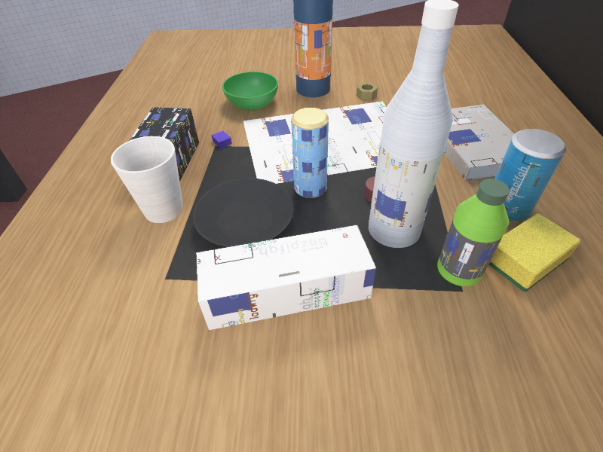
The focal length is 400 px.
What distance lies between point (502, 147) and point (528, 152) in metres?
0.177

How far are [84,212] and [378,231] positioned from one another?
0.456 metres

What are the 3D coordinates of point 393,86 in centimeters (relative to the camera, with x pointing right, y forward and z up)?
(20.5, 88.8, 31.3)

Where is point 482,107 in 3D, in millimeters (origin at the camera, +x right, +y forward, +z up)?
(350, 765, 229)

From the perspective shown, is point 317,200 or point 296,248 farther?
point 317,200

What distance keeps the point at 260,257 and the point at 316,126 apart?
197 millimetres

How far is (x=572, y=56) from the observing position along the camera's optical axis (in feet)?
2.756

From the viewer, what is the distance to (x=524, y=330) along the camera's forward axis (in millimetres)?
465

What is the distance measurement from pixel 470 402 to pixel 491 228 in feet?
0.607

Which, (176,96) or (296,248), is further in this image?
(176,96)

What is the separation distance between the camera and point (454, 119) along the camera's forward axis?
2.418 feet

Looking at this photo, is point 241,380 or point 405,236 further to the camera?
point 405,236

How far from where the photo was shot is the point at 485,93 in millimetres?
857

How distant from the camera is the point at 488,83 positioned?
88.5 centimetres

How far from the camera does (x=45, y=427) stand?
1.320 ft

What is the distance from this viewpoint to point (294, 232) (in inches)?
22.93

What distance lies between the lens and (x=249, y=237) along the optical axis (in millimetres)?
572
